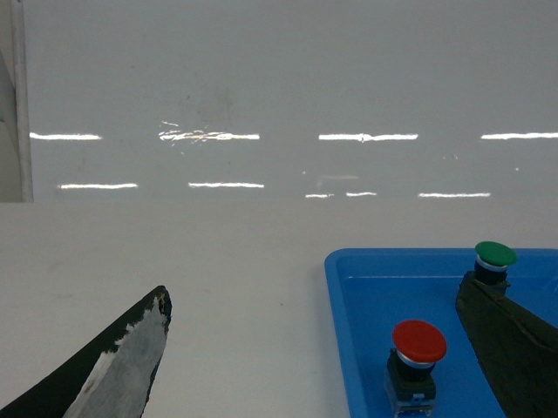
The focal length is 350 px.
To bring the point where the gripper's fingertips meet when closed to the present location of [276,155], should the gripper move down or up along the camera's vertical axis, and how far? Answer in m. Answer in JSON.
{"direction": "up", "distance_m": 0.138}

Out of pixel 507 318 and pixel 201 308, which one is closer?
pixel 507 318

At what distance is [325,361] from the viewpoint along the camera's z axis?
330 mm

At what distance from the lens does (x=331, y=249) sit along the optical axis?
1.621 ft

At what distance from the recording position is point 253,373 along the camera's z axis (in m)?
0.321

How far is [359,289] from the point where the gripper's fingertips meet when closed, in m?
0.332

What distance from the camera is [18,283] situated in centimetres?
42.4

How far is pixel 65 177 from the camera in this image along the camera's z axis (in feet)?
2.047

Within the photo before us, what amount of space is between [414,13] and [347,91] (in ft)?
0.570

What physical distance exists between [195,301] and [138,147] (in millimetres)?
350

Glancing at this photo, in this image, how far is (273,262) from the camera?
468 mm

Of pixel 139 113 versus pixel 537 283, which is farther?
pixel 139 113

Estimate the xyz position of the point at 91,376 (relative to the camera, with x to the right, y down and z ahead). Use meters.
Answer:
(-0.037, 0.029, 0.065)

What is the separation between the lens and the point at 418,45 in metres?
0.617

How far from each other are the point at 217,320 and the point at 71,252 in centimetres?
25.1

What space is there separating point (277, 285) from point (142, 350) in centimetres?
35.0

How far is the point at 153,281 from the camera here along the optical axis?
432 mm

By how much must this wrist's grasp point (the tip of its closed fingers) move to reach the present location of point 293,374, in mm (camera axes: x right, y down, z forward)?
(-5, 118, 219)

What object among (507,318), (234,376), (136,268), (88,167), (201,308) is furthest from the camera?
(88,167)

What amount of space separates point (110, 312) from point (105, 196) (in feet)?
1.026

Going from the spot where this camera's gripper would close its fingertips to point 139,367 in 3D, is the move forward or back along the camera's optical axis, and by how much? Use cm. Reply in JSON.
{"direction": "back", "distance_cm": 1.9}

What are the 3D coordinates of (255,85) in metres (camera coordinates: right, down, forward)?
(-0.059, -0.234, 0.614)

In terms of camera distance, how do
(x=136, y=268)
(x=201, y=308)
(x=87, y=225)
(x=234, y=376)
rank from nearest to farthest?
1. (x=234, y=376)
2. (x=201, y=308)
3. (x=136, y=268)
4. (x=87, y=225)

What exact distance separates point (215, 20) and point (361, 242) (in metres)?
0.441

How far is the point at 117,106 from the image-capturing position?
2.006ft

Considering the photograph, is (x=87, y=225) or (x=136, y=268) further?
(x=87, y=225)

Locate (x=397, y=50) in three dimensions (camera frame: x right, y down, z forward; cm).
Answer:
(18.9, -29.8, 61.6)
